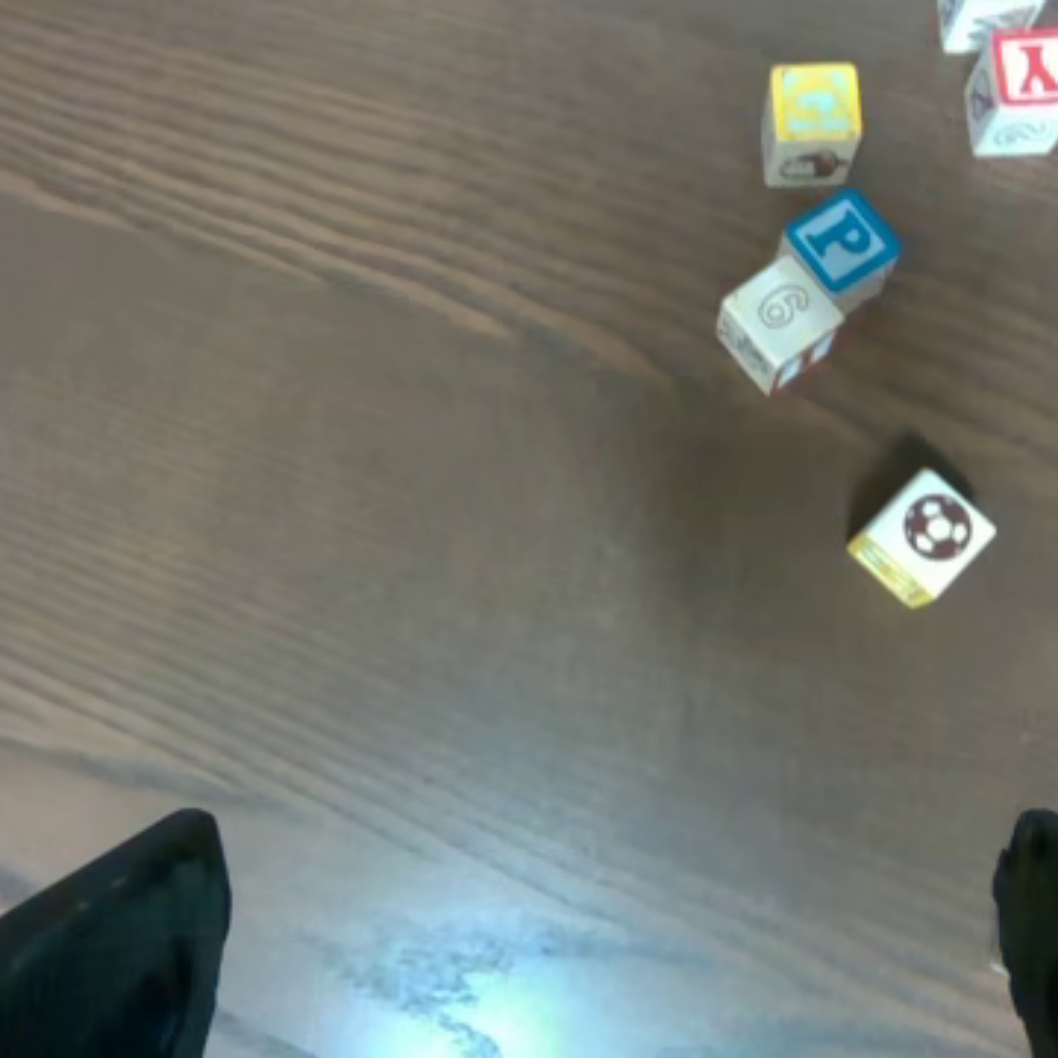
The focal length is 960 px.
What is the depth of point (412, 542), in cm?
33.7
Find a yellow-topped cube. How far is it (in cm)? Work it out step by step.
Position in the image: (815, 107)
Edges: (809, 67), (815, 184)
Size in the image = √((815 − 809)² + (184 − 67)²) = 117 px
Actual size ≈ 4.0 cm
Depth = focal length × actual size ÷ size in the image = 960 × 4.0 ÷ 117 = 32.8 cm
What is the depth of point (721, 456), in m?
0.34
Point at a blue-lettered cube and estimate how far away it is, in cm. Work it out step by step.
Position in the image: (841, 239)
Edges: (808, 212), (883, 287)
Size in the image = √((883 − 808)² + (287 − 212)²) = 106 px
Actual size ≈ 3.6 cm
Depth = focal length × actual size ÷ size in the image = 960 × 3.6 ÷ 106 = 32.6 cm
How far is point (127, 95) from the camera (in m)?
0.38
